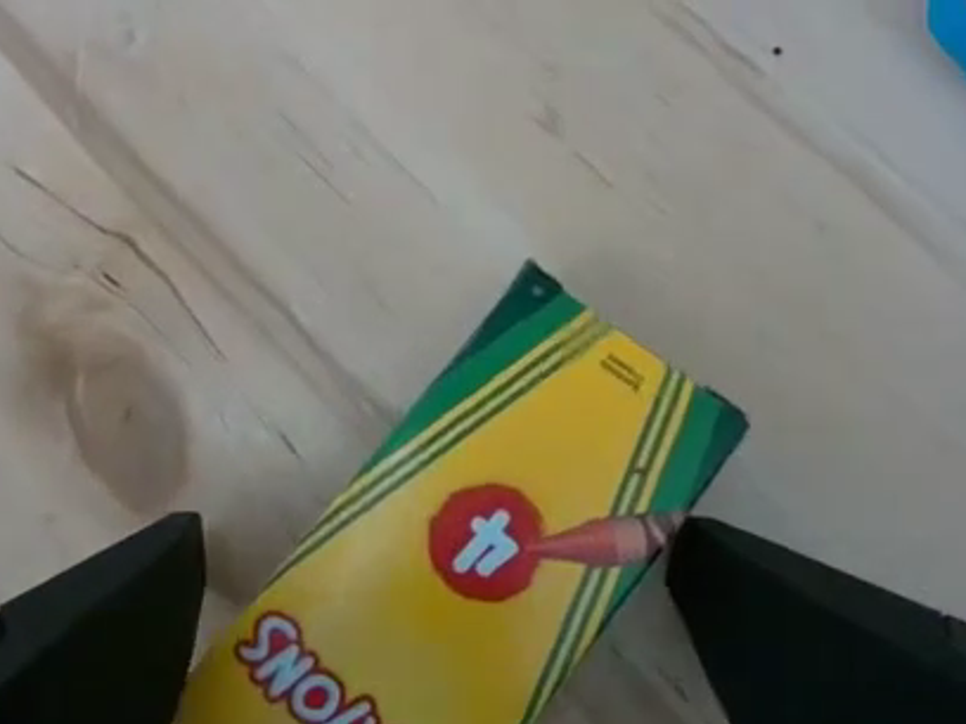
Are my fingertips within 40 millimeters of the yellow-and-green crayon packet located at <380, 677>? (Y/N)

Y.

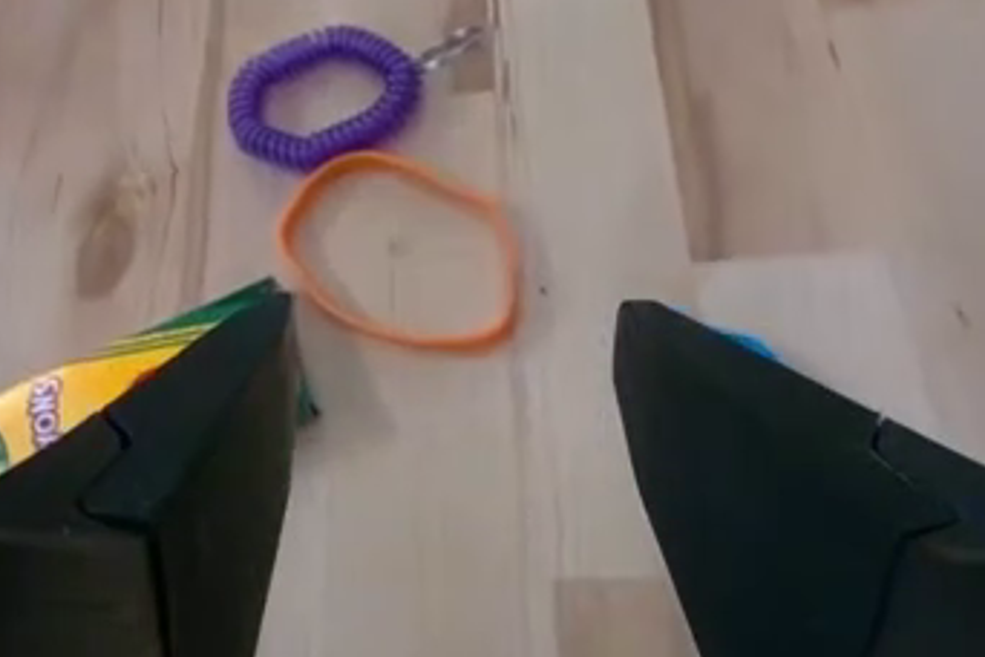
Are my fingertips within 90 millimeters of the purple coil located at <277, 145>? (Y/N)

N.

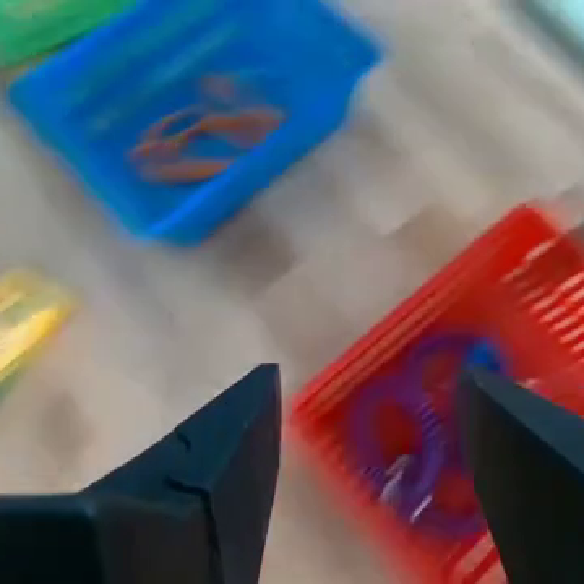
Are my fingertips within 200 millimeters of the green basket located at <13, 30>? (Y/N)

N.

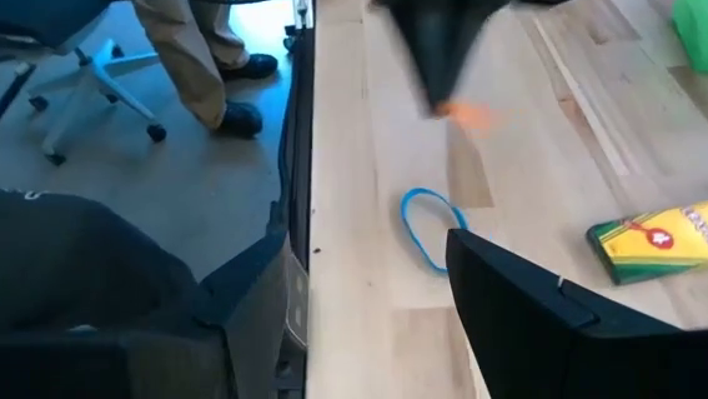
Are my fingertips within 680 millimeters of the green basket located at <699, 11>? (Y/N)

Y.

